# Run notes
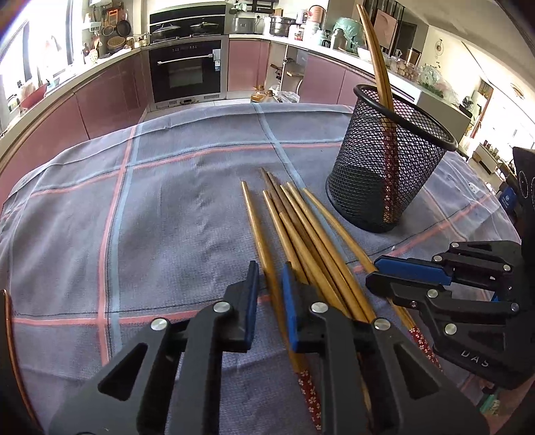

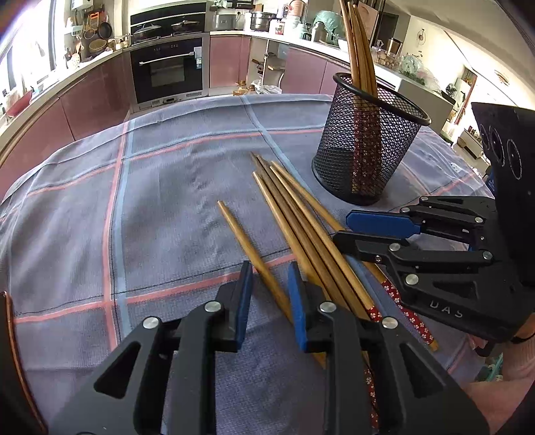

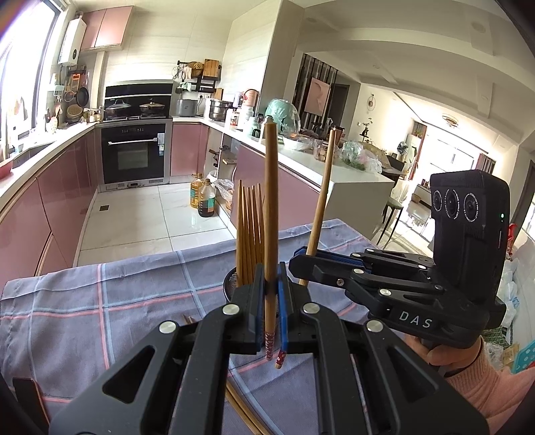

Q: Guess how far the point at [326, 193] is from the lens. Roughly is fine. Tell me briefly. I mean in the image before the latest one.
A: Maybe 18 cm.
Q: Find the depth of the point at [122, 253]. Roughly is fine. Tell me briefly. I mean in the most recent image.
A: The depth is 119 cm.
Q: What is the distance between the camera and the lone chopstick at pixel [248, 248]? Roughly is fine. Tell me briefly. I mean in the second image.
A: Its depth is about 14 cm.
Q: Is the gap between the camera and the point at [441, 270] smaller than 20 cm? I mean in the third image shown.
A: yes
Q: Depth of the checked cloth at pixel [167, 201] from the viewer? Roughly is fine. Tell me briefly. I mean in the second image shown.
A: 15 cm or so.
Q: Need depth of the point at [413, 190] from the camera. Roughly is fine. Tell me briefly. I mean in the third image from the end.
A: The camera is 13 cm from the point at [413, 190].
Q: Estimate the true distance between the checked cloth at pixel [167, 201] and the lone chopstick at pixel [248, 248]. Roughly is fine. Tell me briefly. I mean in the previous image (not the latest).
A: About 8 cm.
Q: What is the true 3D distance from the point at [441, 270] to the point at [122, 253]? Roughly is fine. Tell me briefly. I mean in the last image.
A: About 162 cm, straight-line.
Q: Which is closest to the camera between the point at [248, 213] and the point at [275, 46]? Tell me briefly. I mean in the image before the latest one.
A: The closer one is the point at [248, 213].
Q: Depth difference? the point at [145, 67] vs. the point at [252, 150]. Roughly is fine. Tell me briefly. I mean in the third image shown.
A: Estimated 47 cm.
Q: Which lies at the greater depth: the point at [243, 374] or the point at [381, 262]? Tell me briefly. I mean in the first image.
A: The point at [381, 262] is the more distant one.
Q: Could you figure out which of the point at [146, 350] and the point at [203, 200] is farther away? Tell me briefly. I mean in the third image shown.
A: The more distant is the point at [203, 200].
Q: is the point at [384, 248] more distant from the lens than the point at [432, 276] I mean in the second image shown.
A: yes
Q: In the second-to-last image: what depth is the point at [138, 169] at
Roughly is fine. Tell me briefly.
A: 17 cm.
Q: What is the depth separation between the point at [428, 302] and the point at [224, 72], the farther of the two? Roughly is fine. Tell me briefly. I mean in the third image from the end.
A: It's 168 cm deeper.
